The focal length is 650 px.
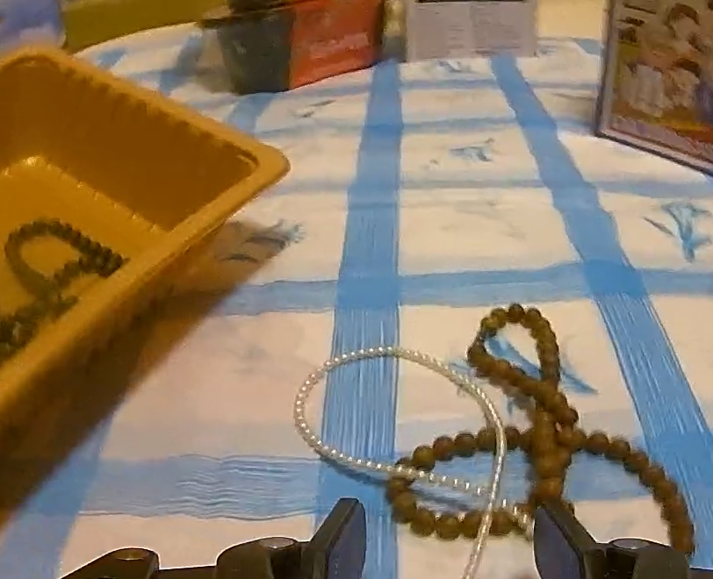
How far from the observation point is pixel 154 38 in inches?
31.87

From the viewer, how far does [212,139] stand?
334 mm

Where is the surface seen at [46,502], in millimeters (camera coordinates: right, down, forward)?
(-116, 74, 213)

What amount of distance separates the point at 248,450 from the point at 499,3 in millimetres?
538

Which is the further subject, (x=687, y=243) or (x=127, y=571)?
(x=687, y=243)

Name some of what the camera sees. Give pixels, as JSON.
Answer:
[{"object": "brown wooden bead bracelet", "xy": [542, 426]}, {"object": "thin white pearl strand", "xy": [361, 405]}]

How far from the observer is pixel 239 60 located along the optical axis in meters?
0.593

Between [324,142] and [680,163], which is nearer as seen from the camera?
[680,163]

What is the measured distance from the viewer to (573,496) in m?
0.195

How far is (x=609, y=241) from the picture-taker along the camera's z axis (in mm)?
324

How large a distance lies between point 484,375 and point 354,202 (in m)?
0.164

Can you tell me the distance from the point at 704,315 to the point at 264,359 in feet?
0.641

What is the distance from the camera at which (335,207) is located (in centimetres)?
37.7

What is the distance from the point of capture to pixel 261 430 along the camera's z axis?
23.5 cm

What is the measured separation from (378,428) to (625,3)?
34.0cm

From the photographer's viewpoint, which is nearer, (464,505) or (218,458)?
(464,505)

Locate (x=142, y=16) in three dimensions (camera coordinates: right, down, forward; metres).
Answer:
(-0.320, -0.401, 0.869)

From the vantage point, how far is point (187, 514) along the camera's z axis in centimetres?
20.5
